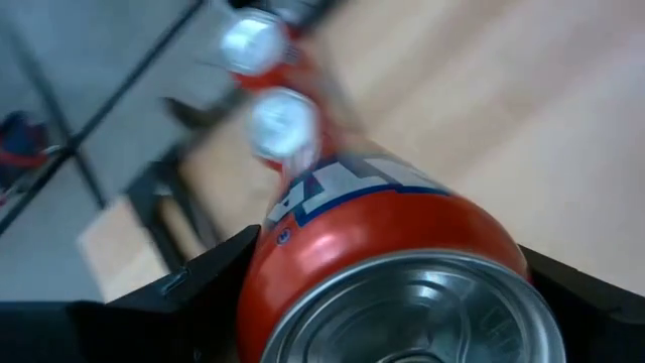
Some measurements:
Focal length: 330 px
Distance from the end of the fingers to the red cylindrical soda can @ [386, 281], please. 4.9 cm
